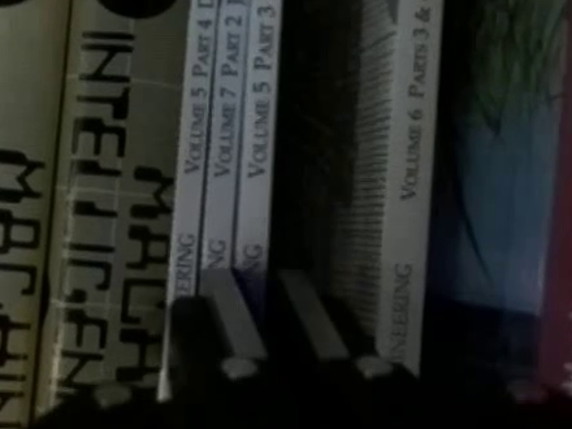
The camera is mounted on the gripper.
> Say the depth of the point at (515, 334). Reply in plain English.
I'd estimate 0.178 metres.
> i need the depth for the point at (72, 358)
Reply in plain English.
Roughly 0.196 metres.
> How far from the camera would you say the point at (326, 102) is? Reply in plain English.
The point at (326, 102) sits about 0.190 metres away.
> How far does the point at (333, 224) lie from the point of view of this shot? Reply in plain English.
It's roughly 0.186 metres from the lens.
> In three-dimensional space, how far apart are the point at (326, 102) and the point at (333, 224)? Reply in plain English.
Roughly 0.025 metres.
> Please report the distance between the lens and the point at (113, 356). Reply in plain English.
Close to 0.198 metres.
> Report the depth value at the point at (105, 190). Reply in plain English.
Its depth is about 0.198 metres.
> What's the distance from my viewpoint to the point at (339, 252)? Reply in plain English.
The depth is 0.184 metres.
